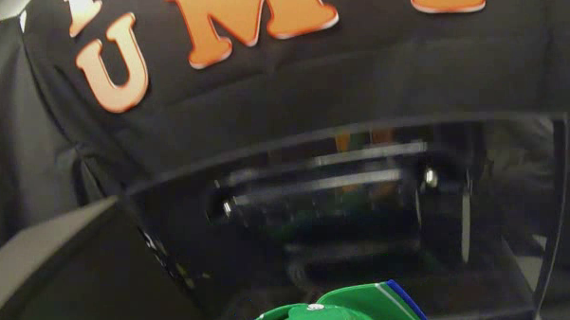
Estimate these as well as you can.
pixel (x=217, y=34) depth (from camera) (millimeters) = 703
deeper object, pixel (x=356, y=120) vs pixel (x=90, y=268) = pixel (x=356, y=120)
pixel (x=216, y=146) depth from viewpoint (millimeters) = 867
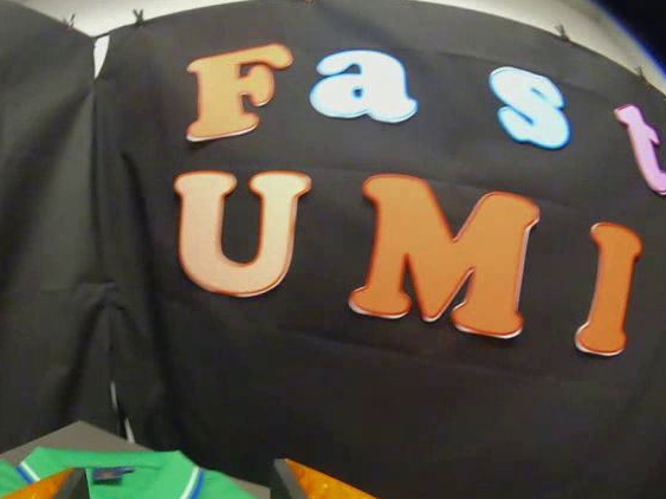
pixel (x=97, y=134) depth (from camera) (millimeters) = 952
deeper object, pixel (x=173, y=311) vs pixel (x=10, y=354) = pixel (x=173, y=311)
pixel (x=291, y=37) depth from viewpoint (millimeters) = 956
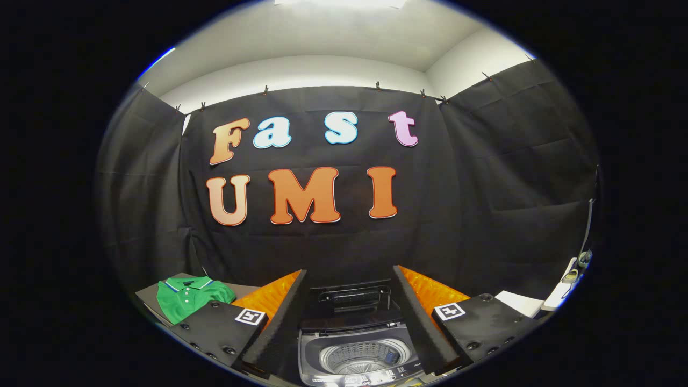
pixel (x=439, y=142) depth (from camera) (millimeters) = 1098
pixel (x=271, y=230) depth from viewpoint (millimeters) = 901
